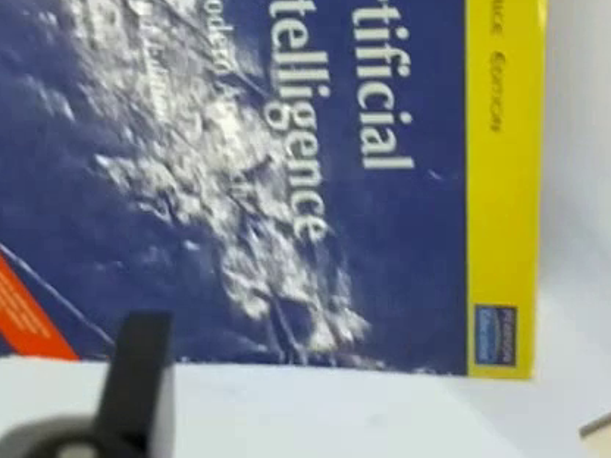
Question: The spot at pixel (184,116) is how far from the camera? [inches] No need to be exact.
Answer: 15 inches

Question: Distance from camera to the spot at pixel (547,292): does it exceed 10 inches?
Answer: yes

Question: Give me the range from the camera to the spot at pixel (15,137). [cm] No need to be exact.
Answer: 39 centimetres

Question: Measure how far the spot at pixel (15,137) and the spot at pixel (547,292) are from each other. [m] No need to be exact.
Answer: 0.23 metres

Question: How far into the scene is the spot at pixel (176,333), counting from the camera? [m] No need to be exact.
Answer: 0.42 metres

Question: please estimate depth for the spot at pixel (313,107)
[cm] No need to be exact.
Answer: 36 centimetres

